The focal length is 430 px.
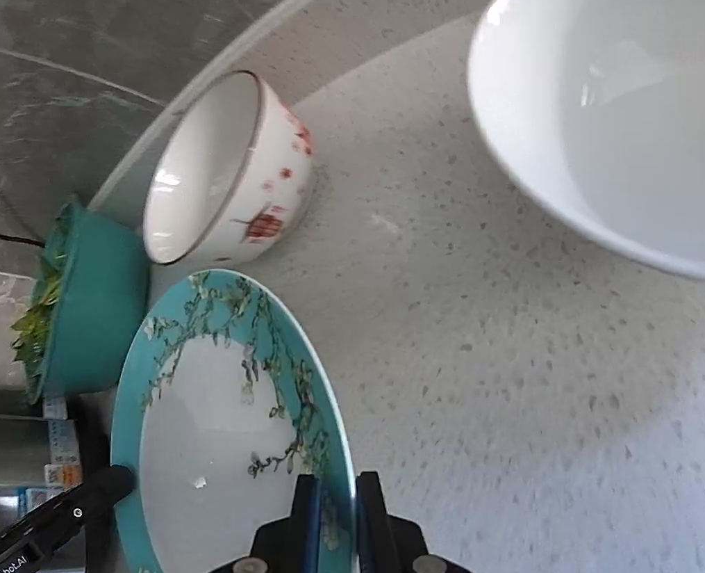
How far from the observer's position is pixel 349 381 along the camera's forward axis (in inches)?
7.62

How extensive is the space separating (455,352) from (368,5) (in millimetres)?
176

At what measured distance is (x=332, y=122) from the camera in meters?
0.249

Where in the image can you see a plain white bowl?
(676, 154)

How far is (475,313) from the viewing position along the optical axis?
0.166m

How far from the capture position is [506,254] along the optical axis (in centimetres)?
16.5

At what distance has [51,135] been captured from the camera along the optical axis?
24.8 cm

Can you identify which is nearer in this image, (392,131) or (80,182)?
(392,131)

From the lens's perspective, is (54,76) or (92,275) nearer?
(54,76)

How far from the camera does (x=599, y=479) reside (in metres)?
0.115

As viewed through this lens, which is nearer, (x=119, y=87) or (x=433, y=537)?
(x=433, y=537)

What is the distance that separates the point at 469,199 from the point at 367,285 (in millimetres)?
63

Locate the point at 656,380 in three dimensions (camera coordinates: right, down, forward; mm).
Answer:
(103, 26, 114)

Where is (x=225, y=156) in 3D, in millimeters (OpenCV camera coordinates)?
(-75, -81, 242)

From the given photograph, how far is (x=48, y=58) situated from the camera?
0.591 ft

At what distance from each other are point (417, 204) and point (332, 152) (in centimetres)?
7.6

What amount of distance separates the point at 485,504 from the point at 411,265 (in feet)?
0.349

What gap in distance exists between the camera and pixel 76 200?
340 millimetres
